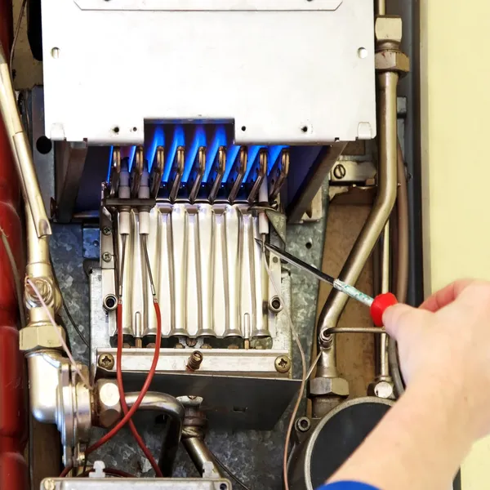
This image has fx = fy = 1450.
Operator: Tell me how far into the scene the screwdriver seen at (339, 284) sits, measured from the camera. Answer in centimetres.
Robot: 124.8 centimetres
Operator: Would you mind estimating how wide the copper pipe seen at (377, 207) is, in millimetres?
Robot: 17 millimetres
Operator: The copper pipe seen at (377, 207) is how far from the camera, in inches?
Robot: 55.4 inches
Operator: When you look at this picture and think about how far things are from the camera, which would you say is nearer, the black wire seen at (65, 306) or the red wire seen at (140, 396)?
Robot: the red wire
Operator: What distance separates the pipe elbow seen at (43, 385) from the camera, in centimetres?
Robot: 121.7 centimetres
